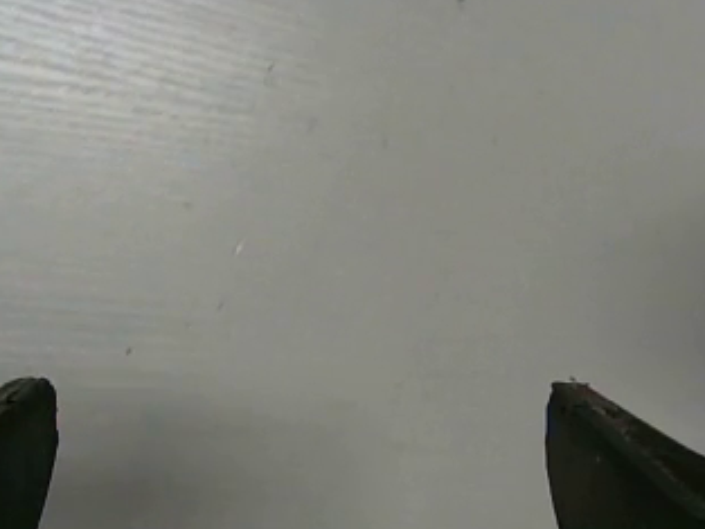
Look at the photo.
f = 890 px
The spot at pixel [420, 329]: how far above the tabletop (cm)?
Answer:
0.0 cm
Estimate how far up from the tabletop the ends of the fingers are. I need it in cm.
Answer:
11.4 cm
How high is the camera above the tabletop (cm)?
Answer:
25.1 cm
